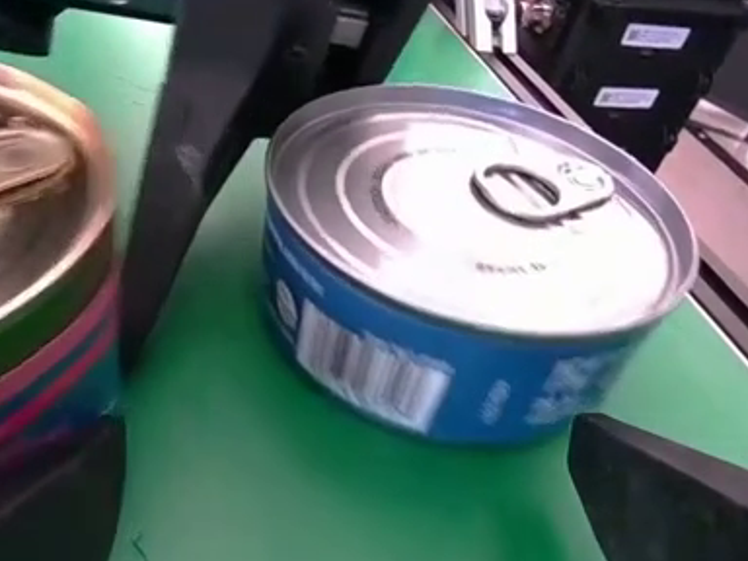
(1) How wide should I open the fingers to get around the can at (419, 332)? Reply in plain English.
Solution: Maybe 6.7 centimeters.
